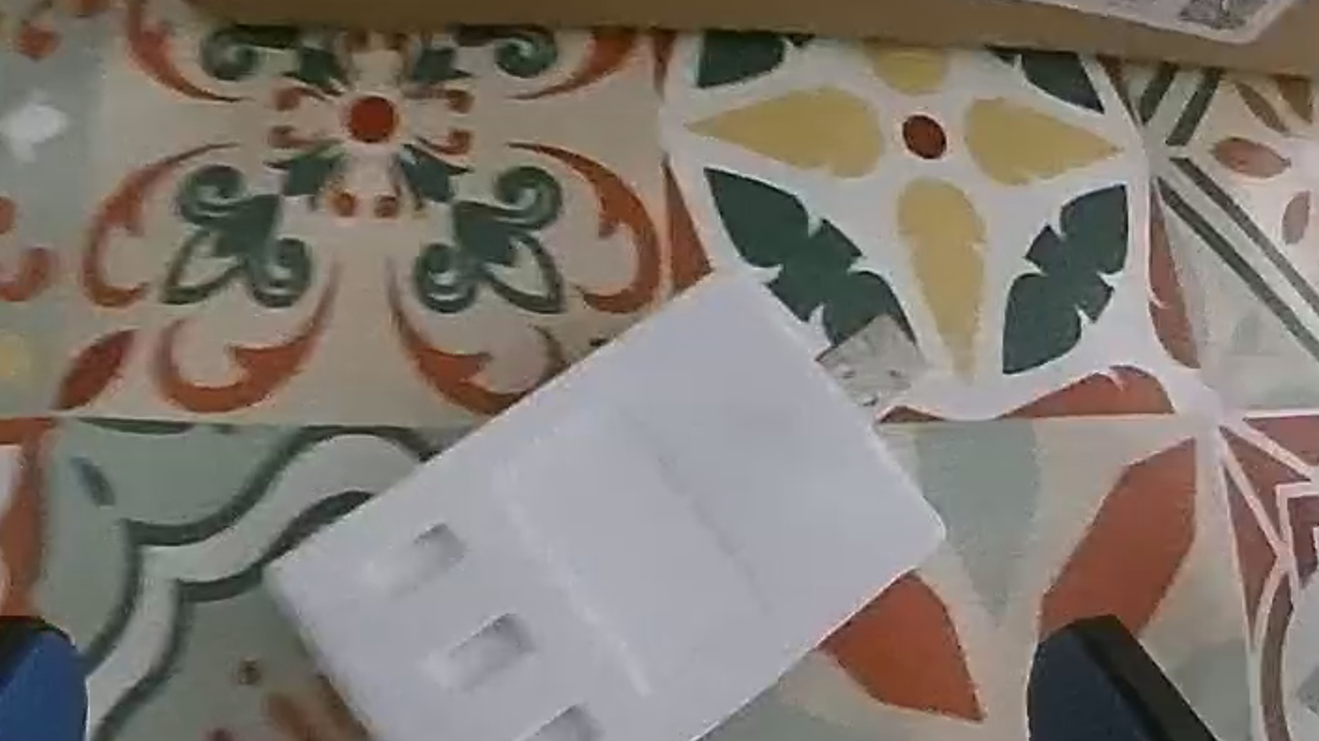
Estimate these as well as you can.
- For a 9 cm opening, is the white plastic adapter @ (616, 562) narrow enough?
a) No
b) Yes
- b
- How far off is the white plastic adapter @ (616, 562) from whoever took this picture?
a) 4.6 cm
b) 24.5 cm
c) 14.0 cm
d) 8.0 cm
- c
